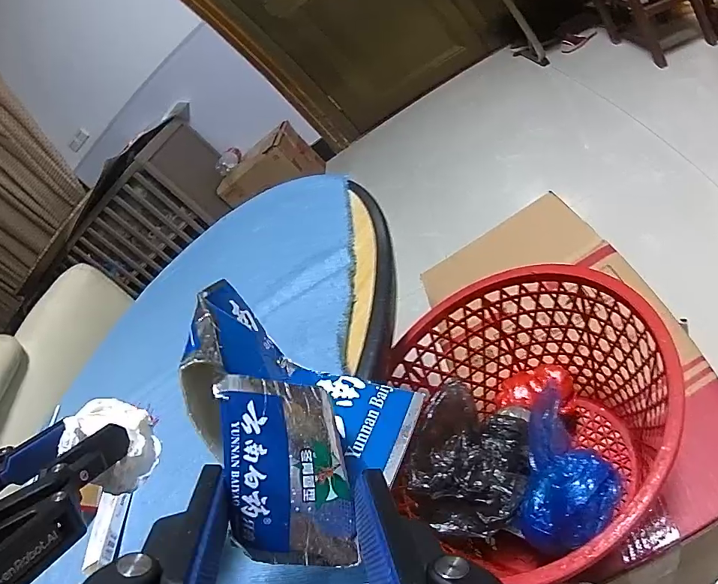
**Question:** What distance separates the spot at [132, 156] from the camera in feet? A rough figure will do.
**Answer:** Roughly 7ft from the viewpoint.

